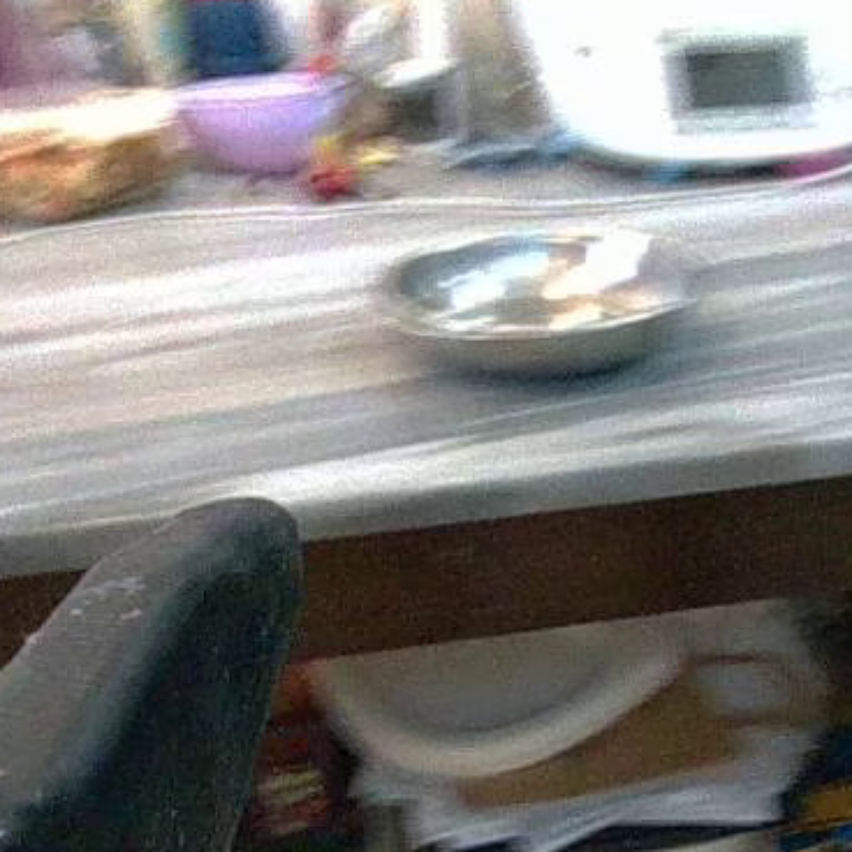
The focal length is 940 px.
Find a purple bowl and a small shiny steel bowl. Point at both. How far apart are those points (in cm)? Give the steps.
Purple bowl: at (230, 121), depth ≈ 70.8 cm
Small shiny steel bowl: at (542, 306), depth ≈ 42.0 cm
Offset across the image ≈ 31.1 cm
Depth offset = 70.8 − 42.0 = 28.8 cm
Distance = √(offset across the image² + depth offset²) = √(31.1² + 28.8²) = 42.4 cm
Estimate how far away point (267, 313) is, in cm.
45.7
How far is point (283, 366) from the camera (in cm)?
39.8
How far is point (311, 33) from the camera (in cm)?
84.0
